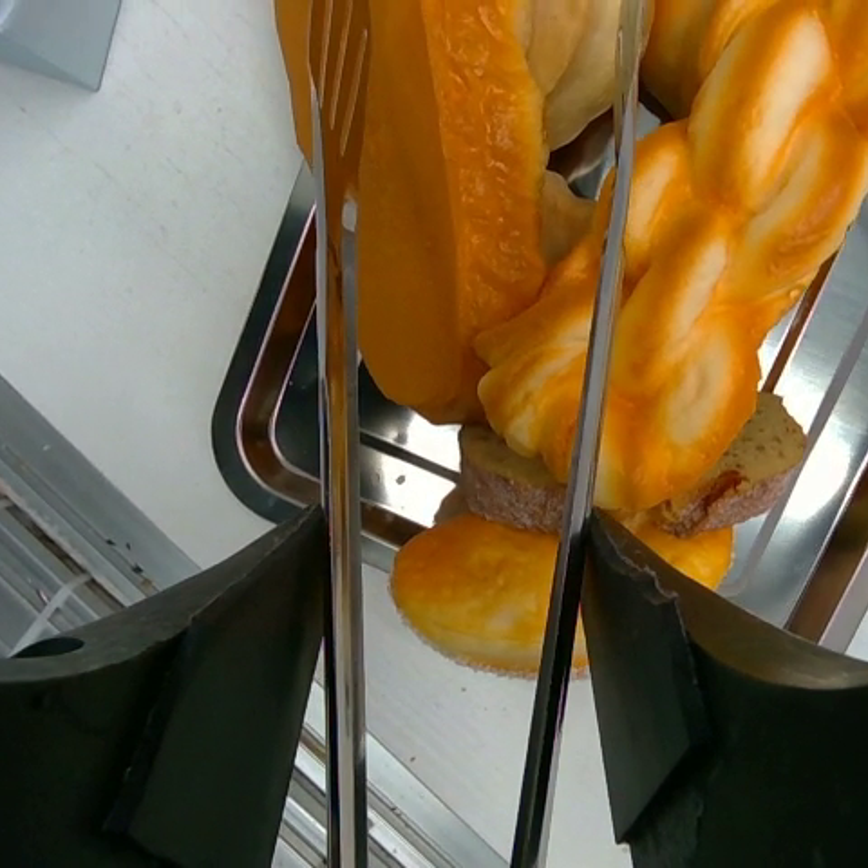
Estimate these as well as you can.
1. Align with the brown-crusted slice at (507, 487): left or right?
right
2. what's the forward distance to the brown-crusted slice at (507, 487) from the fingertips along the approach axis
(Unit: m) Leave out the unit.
0.046
